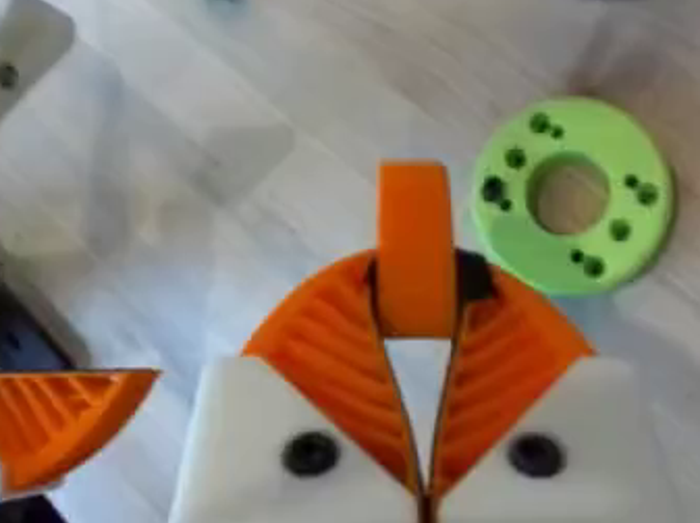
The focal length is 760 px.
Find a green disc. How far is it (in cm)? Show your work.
Location: (570, 129)
Opposite edges: (474, 196), (674, 196)
Apparent size = 674 − 474 = 200 px
Actual size ≈ 9.2 cm
Depth = focal length × actual size ÷ apparent size = 760 × 9.2 ÷ 200 = 35.0 cm
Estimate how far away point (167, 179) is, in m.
0.45
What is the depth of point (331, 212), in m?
0.42
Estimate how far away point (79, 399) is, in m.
0.25
